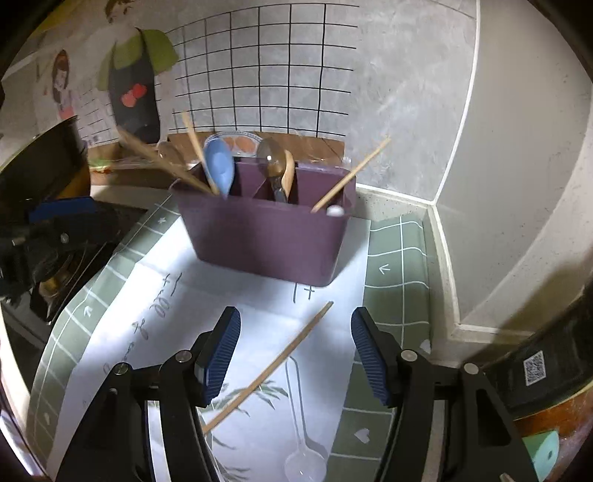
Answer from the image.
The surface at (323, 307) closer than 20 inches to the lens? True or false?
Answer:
true
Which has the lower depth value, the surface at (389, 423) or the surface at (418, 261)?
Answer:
the surface at (389, 423)
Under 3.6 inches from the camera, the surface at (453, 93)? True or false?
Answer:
false
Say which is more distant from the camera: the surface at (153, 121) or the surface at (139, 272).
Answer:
the surface at (153, 121)
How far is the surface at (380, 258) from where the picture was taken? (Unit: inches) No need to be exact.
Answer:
11 inches
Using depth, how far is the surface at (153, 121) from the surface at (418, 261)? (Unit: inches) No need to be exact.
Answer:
19 inches
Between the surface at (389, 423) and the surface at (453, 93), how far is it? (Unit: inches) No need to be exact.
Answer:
14 inches
